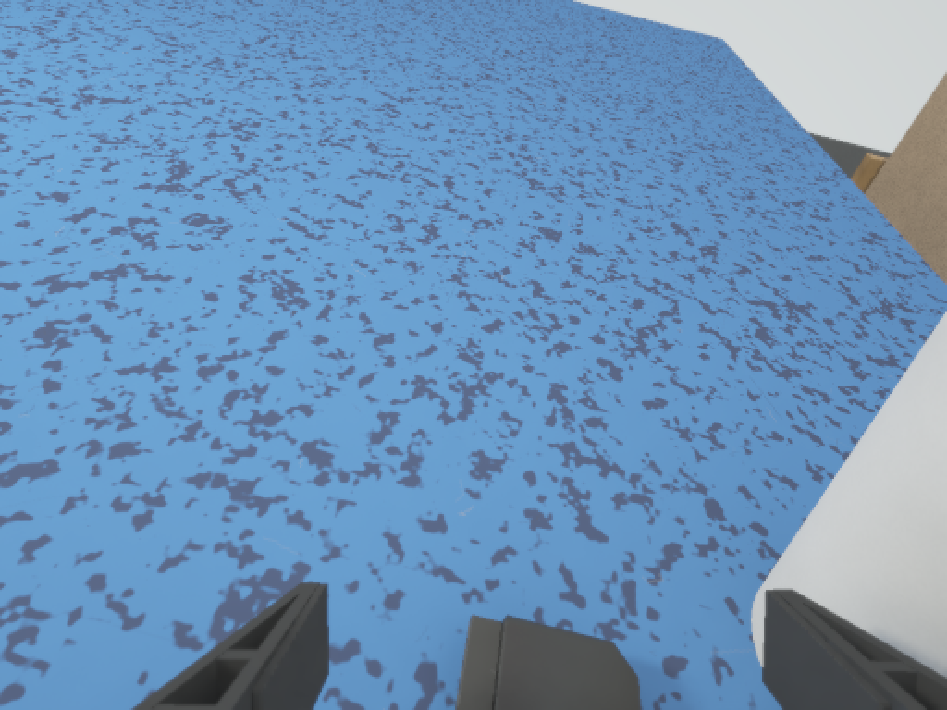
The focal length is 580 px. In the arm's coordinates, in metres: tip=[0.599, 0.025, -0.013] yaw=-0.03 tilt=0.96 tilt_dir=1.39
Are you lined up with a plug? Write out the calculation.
Plug: pixel (542, 670)
Going straight down, the gripper lands at: (512, 682)
Offset right in the picture ≈ 0.006 m
Offset up in the picture ≈ 0.003 m
Picture right, in the arm's axes = (cos(yaw), sin(yaw)) = (cos(-0.03), sin(-0.03)) = (1.000, -0.030)
Picture up, in the arm's axes = (-sin(yaw), cos(yaw)) = (0.030, 1.000)
Move = offset right * picture right + offset up * picture up = 0.006 * (1.000, -0.030) + 0.003 * (0.030, 1.000) = (0.006, 0.003) m
New position = tip + move = (0.599, 0.025) + (0.006, 0.003) = (0.605, 0.028) m
Distance to move = sqrt(0.006^2 + 0.003^2) = 0.007 m
Lined up (within 0.02 m)? 0.007 < 0.02, so yes
